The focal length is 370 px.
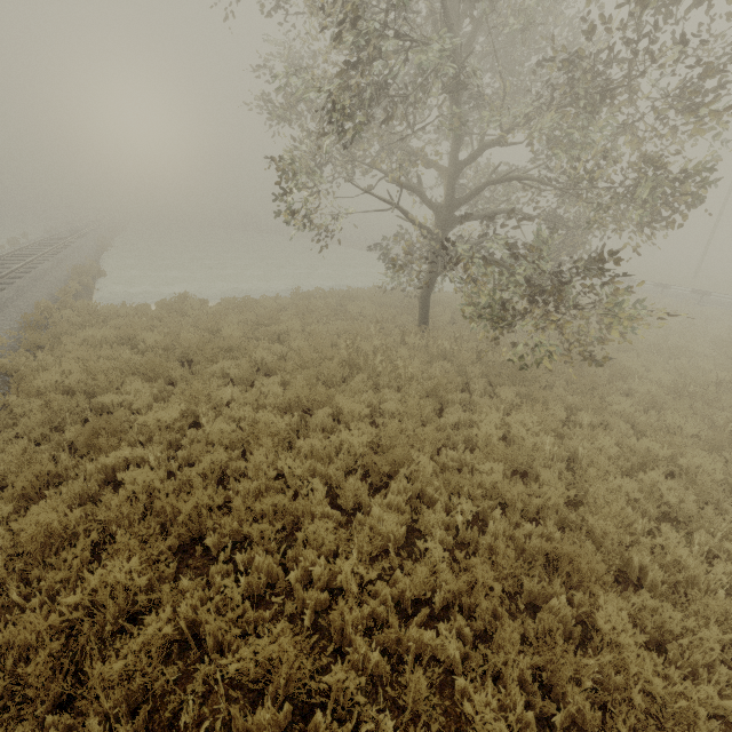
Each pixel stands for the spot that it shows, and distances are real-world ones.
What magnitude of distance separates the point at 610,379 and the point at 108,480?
450 inches

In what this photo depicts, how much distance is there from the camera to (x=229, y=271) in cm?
2708

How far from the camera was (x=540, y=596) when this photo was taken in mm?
4137

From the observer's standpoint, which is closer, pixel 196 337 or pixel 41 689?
pixel 41 689

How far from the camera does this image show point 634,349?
12.1 metres

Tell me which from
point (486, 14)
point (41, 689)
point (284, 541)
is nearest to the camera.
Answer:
point (41, 689)

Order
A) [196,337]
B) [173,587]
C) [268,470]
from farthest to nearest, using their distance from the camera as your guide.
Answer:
[196,337] > [268,470] > [173,587]

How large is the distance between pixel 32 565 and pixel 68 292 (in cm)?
1375

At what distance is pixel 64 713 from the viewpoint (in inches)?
110

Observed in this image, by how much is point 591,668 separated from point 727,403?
27.5 ft

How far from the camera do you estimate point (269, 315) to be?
42.8ft

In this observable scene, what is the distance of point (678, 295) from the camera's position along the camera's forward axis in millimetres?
23547

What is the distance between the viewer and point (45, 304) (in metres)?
11.9

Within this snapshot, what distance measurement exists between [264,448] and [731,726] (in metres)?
5.64

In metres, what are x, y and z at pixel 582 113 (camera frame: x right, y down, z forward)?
(4.61, -5.36, 7.79)

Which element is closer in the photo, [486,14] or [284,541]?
[284,541]

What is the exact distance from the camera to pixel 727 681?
3.52 m

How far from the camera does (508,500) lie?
5289 mm

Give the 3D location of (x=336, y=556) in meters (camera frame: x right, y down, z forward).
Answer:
(-0.37, 2.40, 4.62)

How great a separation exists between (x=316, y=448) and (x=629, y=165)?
811 centimetres

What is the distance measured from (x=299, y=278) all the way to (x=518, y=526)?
22470 mm
